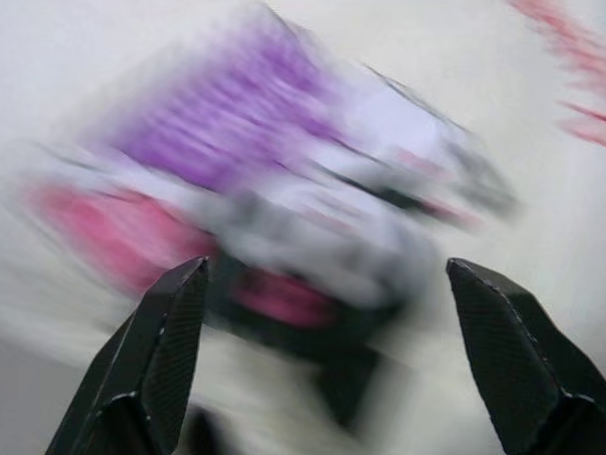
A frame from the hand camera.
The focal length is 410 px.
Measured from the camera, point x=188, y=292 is 92 mm away.
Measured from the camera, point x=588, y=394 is 67 mm away.
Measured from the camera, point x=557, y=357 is 72 mm away.
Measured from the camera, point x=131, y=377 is 68 mm away.
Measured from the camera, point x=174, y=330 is 82 mm away.
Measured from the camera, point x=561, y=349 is 73 mm away.
